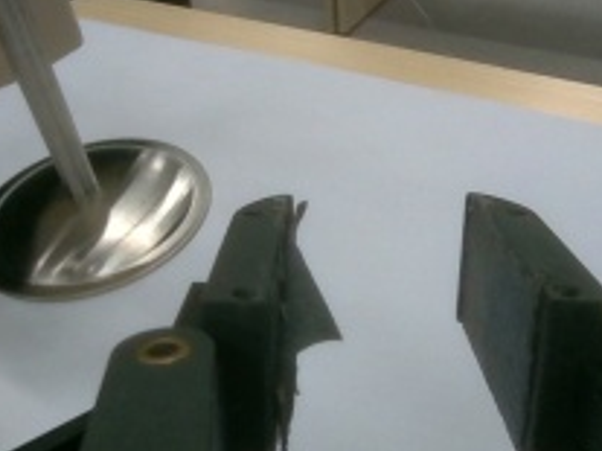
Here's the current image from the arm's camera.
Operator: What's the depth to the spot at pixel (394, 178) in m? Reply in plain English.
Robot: Roughly 0.391 m.
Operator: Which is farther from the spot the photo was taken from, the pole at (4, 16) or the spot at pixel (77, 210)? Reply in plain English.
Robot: The more distant is the spot at pixel (77, 210).
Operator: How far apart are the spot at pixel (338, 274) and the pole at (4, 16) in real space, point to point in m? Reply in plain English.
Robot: 0.208 m
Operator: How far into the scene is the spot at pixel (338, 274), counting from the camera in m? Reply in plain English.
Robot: Somewhere near 0.337 m.
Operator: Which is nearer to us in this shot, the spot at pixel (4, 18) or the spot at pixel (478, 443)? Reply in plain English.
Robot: Pretty sure it's the spot at pixel (478, 443).
